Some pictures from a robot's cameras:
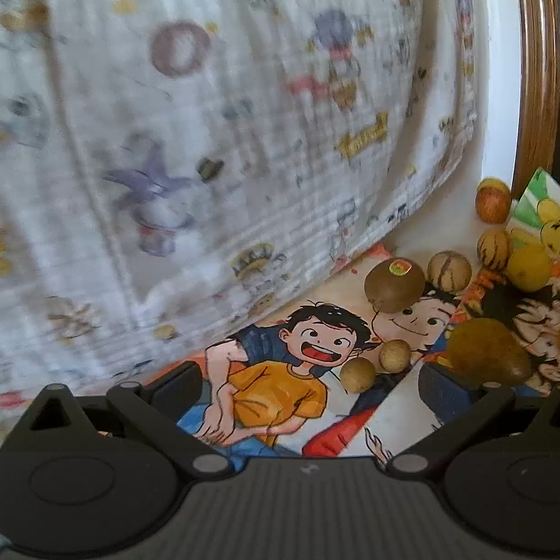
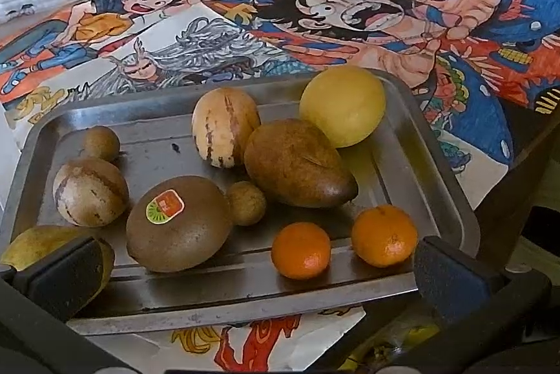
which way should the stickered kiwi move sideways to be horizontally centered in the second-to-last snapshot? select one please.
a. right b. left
b

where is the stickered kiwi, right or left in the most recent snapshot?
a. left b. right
a

